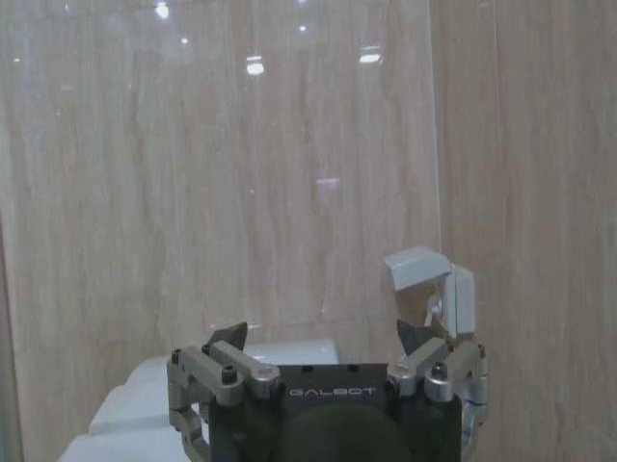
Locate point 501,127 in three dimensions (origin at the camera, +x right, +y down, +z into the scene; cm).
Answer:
(29.5, -12.5, 47.5)

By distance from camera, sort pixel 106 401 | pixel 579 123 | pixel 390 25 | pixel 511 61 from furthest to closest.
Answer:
1. pixel 390 25
2. pixel 106 401
3. pixel 511 61
4. pixel 579 123

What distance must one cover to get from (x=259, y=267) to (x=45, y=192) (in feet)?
1.721

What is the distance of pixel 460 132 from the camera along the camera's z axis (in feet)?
1.987

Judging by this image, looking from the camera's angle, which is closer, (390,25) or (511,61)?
(511,61)

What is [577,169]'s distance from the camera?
0.345 metres

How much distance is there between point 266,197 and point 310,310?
0.223 metres

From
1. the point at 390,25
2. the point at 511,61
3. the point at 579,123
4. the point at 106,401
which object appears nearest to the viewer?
the point at 579,123

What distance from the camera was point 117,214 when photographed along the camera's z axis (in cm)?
74.0

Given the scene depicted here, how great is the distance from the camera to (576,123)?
1.124 feet

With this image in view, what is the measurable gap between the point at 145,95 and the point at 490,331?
2.663 feet

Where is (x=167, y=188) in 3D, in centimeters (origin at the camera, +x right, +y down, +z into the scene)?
(-33.1, -8.5, 73.4)

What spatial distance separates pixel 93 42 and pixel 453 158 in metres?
0.830

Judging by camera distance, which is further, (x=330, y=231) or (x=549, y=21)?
(x=330, y=231)

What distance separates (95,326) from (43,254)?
0.178 m

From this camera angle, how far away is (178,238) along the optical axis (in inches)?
29.11

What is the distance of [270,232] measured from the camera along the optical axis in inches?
28.95

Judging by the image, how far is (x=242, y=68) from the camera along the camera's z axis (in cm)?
72.0

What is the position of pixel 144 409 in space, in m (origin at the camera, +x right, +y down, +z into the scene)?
(-0.252, 0.198, 0.478)

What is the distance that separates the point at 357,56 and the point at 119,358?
77.7 centimetres

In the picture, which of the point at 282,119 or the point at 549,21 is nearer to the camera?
the point at 549,21

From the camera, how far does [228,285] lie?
74.2cm

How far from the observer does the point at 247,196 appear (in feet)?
2.403
